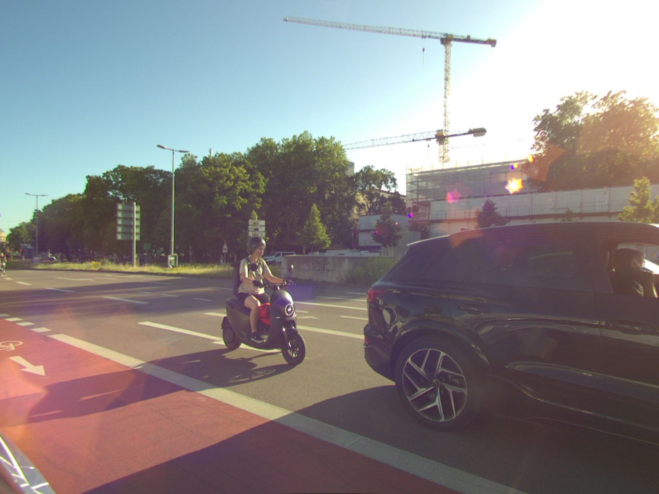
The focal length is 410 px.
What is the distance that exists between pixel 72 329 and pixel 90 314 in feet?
6.49

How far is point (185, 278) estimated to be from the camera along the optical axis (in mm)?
23732

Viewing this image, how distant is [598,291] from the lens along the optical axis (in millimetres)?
2754

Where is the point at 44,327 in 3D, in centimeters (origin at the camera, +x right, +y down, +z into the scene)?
(-588, 161, 850)

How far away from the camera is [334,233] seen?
7774 cm

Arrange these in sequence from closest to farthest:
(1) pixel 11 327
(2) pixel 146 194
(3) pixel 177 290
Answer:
(1) pixel 11 327 < (3) pixel 177 290 < (2) pixel 146 194

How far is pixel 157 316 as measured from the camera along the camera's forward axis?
9.68 metres

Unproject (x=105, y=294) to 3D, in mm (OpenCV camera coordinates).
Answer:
(-8146, 1695, 14979)

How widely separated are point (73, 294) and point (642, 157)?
60596 millimetres

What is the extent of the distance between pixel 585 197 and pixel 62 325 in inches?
1883

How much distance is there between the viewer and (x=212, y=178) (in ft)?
203

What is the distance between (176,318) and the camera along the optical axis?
9491 millimetres

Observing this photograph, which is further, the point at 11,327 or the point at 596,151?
the point at 596,151

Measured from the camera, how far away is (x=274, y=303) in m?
5.92

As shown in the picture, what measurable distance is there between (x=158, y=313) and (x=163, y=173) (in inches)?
3022

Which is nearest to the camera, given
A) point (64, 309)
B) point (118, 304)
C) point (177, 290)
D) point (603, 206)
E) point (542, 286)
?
point (542, 286)

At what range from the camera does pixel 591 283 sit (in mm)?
2634

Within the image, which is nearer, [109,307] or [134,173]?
[109,307]

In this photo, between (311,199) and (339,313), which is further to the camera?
(311,199)

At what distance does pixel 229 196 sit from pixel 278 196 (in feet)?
30.1

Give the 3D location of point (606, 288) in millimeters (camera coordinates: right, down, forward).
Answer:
(1749, 253, 2587)

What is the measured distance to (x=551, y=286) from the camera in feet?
9.30

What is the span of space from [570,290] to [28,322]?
34.2 ft
